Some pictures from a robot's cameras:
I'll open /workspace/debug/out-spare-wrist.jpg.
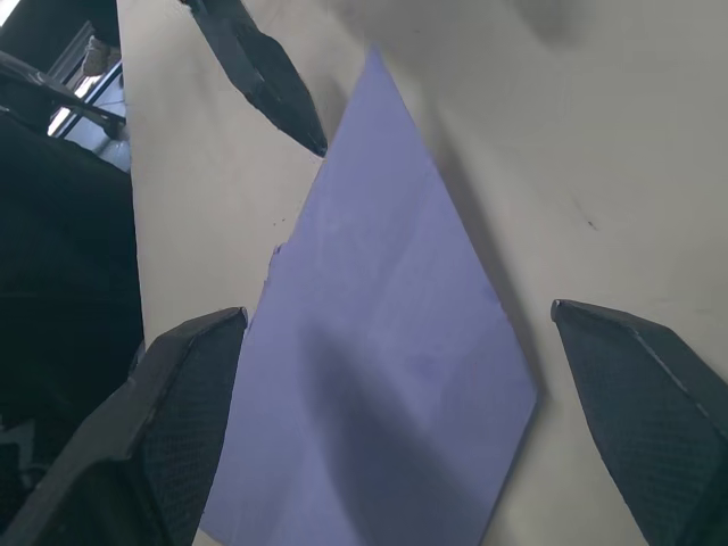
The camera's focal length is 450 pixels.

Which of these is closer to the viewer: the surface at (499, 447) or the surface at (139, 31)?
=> The surface at (499, 447)
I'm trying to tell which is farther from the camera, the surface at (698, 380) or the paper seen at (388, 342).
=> The paper seen at (388, 342)
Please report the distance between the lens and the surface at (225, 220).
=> 19.9 centimeters
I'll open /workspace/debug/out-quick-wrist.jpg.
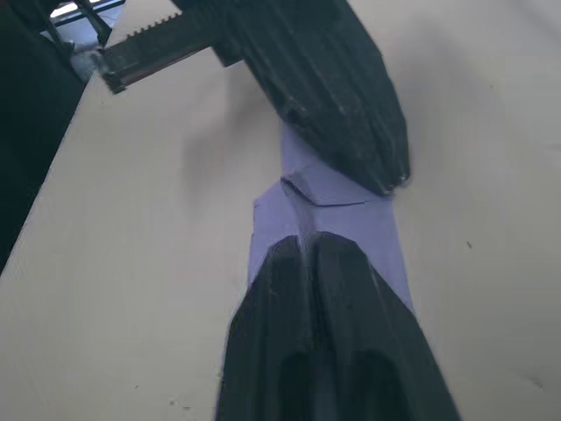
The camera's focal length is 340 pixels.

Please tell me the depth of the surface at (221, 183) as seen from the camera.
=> 13.1 centimeters
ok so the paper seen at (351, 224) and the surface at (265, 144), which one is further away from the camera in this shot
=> The surface at (265, 144)
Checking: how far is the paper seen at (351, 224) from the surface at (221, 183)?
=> 5.4 centimeters
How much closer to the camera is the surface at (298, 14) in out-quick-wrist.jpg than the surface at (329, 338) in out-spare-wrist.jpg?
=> 3.1 centimeters
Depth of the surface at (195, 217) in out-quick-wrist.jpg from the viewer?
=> 12.5 centimeters
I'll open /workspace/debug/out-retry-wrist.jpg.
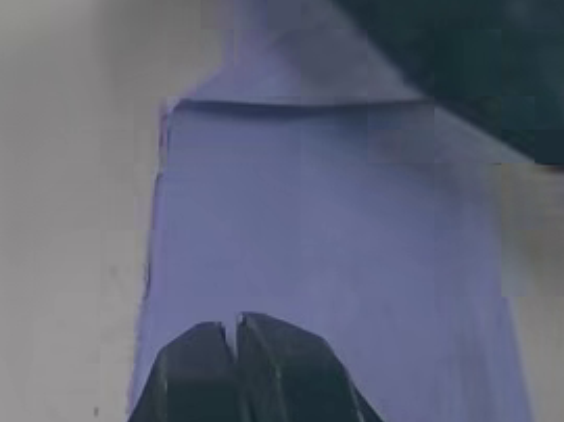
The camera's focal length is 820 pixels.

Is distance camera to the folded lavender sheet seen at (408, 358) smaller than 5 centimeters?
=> No
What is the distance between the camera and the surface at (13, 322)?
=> 10.8 centimeters
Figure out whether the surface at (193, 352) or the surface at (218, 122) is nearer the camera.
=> The surface at (193, 352)
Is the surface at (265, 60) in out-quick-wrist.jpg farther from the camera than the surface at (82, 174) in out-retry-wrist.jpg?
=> No
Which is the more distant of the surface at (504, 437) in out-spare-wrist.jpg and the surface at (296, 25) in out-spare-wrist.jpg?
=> The surface at (296, 25) in out-spare-wrist.jpg
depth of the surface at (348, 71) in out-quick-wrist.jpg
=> 9.8 centimeters
